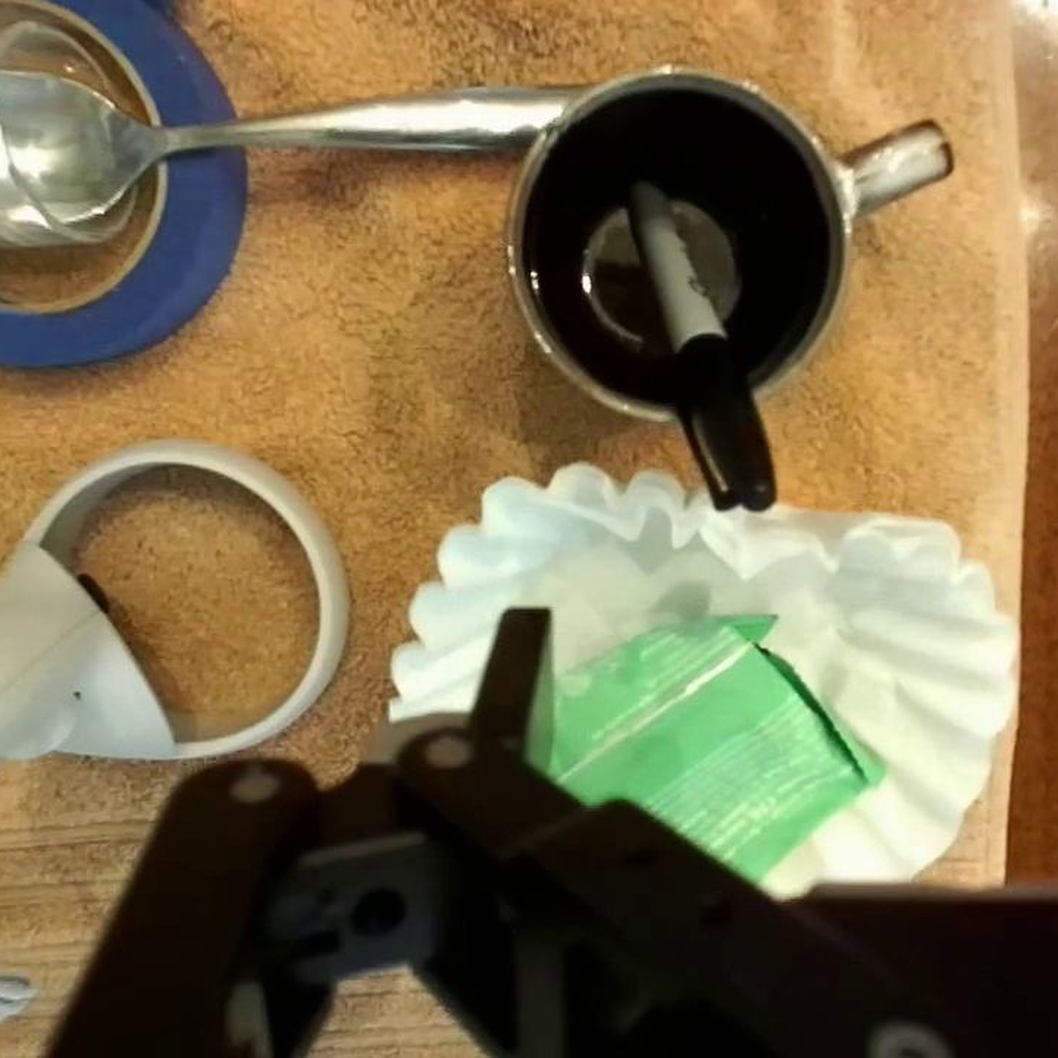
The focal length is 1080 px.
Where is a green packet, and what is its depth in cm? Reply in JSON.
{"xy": [716, 735], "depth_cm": 30.0}
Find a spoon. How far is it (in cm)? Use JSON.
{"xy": [365, 128], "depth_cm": 28.0}
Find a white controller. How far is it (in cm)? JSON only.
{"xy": [40, 661], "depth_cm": 24.8}
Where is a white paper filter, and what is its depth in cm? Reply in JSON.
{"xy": [905, 661], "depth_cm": 31.1}
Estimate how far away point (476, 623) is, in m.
0.288
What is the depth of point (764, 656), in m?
0.304
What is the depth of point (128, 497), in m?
0.323
